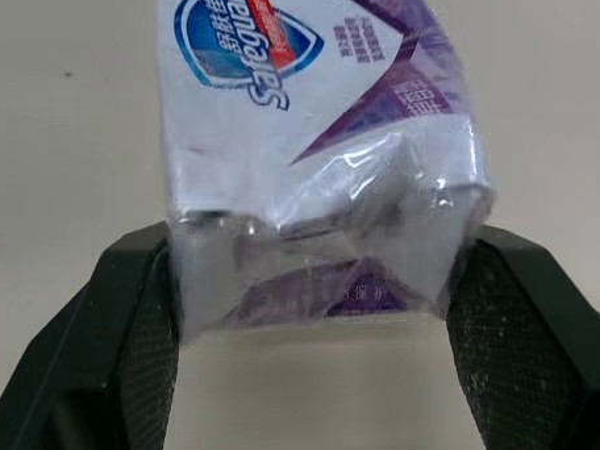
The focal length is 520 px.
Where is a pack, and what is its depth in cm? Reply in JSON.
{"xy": [307, 104], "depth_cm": 8.7}
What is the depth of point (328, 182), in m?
0.077
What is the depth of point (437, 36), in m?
0.102
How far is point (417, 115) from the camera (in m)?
0.084
